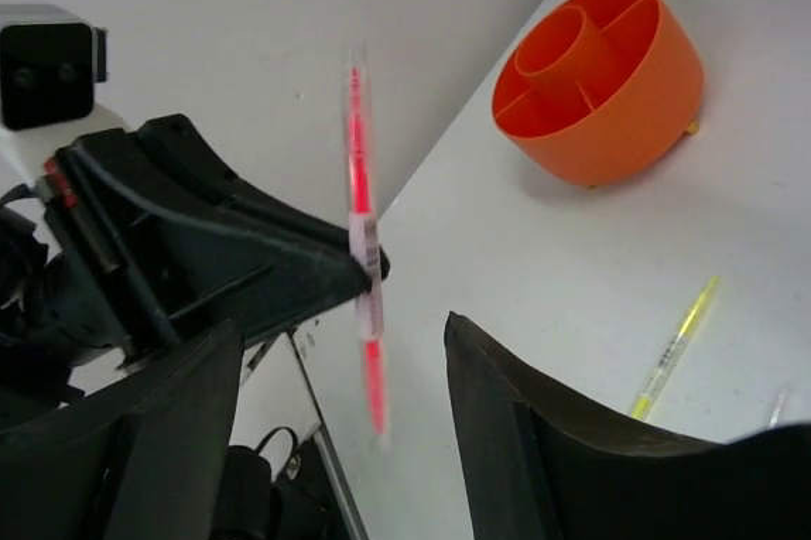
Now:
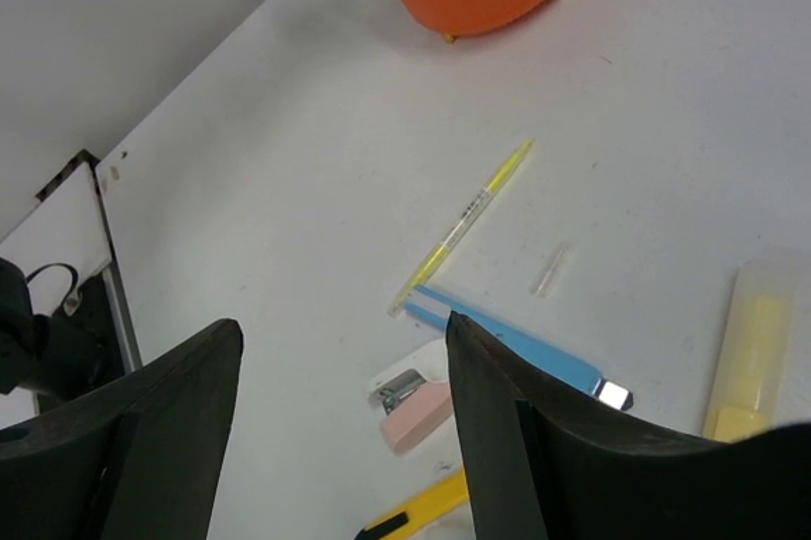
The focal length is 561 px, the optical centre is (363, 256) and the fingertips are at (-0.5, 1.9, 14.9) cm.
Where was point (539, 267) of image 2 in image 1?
[760, 413]
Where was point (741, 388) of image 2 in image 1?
out of view
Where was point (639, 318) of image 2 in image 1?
out of view
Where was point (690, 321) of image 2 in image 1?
out of view
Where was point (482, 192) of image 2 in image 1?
[675, 338]
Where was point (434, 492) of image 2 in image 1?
out of view
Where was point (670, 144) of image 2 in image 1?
out of view
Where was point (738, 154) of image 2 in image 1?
out of view
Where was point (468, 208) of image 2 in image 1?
[664, 355]
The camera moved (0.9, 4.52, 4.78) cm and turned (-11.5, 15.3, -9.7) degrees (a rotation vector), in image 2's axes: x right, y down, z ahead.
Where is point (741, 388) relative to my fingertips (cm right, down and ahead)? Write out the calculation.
Same point in image 1: out of view, so can't triangulate
Depth ≈ 24.7 cm
Right of the camera ≈ 16.9 cm
Down from the camera ≈ 5.9 cm
Offset = (right, down, depth) - fingertips = (16.9, 5.9, 24.7) - (-0.5, 1.9, 14.9) = (17.4, 4.0, 9.8) cm
Between the fingers? no
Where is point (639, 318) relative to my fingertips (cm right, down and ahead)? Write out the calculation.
Same point in image 1: out of view, so can't triangulate
Depth ≈ 28.9 cm
Right of the camera ≈ 14.4 cm
Down from the camera ≈ 3.2 cm
Offset = (right, down, depth) - fingertips = (14.4, 3.2, 28.9) - (-0.5, 1.9, 14.9) = (14.9, 1.3, 14.0) cm
Between the fingers? no
